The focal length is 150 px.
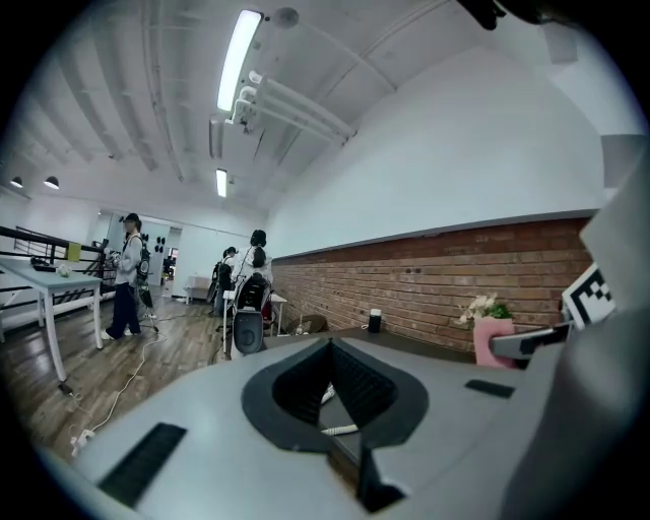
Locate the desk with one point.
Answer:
[334, 413]

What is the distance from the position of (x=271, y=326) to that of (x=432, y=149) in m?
2.930

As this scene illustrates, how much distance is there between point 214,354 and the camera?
143.3 centimetres

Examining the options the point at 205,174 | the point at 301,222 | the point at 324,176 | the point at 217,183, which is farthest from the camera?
the point at 205,174

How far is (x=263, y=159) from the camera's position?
8.055ft

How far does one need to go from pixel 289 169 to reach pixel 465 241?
301.2cm

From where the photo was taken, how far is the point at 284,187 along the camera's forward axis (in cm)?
330.9

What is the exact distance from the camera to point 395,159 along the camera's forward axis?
1.000 meters

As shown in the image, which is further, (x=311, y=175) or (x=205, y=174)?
(x=205, y=174)

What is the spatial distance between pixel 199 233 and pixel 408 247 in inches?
186.64

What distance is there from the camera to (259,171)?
9.095ft

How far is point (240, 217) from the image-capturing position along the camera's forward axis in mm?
4014

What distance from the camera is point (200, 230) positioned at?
3.421 metres

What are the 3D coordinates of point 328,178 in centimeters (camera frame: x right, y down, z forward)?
(1.5, -106.7, 182.7)

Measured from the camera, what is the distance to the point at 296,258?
2.591m

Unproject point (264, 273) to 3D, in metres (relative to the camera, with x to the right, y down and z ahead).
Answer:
(-0.642, 0.130, 1.495)

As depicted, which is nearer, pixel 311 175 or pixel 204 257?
pixel 311 175

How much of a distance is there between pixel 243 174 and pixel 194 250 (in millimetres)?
2400
